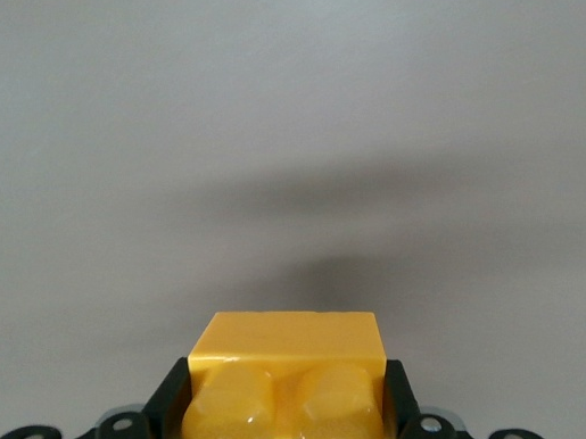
### Pick the nearer of the point at (x=379, y=361) and the point at (x=154, y=90). Format: JSON
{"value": "point at (x=379, y=361)"}

### Of the point at (x=115, y=380) and the point at (x=358, y=231), which one is farther from the camera? Format: JSON
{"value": "point at (x=115, y=380)"}

### So how far away from us is the yellow block at (x=289, y=387) in this picture (inches)? Format: JSON
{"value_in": 5.3}

